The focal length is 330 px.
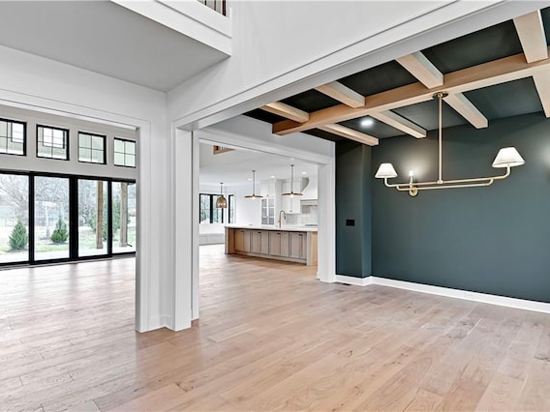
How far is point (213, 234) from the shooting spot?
46.7 feet

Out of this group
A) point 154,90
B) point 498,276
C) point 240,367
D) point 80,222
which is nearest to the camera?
point 240,367

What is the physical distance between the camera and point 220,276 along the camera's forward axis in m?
6.88

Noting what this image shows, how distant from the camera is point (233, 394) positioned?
7.89 ft

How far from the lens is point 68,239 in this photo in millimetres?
8532

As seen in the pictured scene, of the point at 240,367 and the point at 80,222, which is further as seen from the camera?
the point at 80,222

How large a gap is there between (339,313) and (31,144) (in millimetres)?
7982

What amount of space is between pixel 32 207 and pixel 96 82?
6.16 m

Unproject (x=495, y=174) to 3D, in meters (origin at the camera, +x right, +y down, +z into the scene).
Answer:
(3.20, -0.46, 4.81)

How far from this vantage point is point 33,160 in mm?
7884

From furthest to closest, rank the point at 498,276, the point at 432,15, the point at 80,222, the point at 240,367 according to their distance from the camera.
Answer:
the point at 80,222 > the point at 498,276 > the point at 240,367 > the point at 432,15

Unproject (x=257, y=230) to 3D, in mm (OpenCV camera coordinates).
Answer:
(-517, 719, 9677)

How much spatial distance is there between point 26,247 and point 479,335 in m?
9.27

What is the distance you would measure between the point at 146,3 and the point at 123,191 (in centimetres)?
789

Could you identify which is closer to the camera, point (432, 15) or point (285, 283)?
point (432, 15)

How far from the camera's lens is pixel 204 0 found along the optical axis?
3.22 metres

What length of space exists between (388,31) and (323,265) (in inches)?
194

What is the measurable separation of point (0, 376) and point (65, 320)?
141 cm

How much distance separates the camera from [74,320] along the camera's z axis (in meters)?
4.04

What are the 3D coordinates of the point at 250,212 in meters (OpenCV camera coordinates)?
(-1.06, 0.27, 14.35)

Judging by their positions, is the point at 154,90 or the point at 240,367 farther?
the point at 154,90

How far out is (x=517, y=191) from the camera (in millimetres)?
4579

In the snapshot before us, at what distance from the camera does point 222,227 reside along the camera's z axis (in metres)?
15.3
